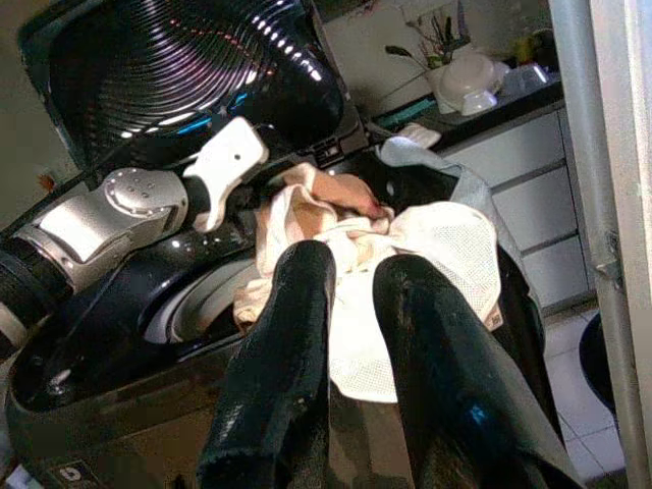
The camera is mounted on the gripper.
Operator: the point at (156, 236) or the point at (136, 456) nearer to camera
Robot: the point at (156, 236)
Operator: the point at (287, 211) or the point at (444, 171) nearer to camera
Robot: the point at (287, 211)
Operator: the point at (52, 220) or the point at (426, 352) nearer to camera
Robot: the point at (426, 352)
